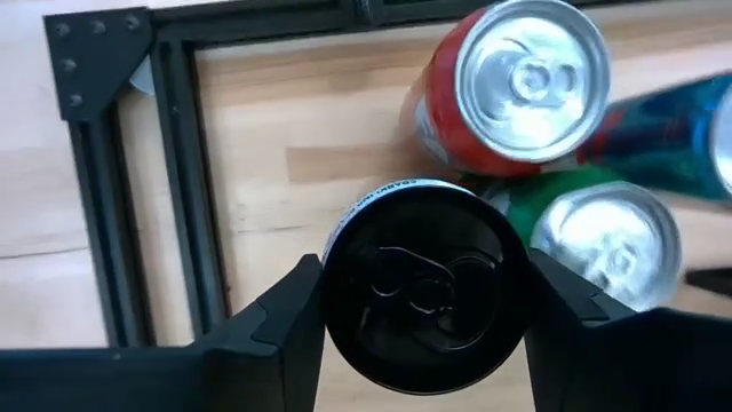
Prompt: When the green can at (596, 248) is pulled away from the black-topped can at (426, 294), which side of the green can at (596, 248) goes first, right or left?
Response: right

Prompt: The green can at (596, 248) is not as close as the black-topped can at (426, 294) to which side edge of the photo, left or right?
Response: left

